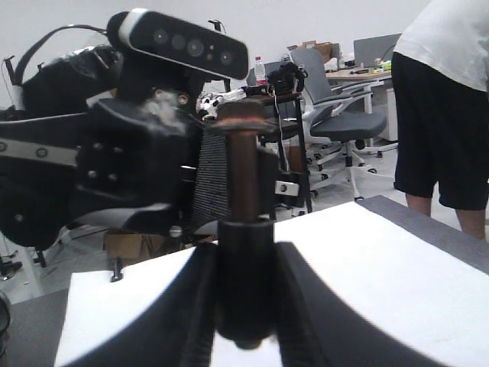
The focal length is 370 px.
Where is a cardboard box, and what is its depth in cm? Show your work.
Position in the image: (134, 248)
Opposite edges: (103, 246), (161, 252)
Apparent span = √((161 − 103)² + (252 − 246)²) = 58 px
Physical span ≈ 33.2 cm
Distance from the camera = focal length × physical span / apparent span = 370 × 33.2 / 58 = 211.8 cm
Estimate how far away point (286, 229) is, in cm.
76.8
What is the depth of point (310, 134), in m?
2.522
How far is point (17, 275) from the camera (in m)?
2.244
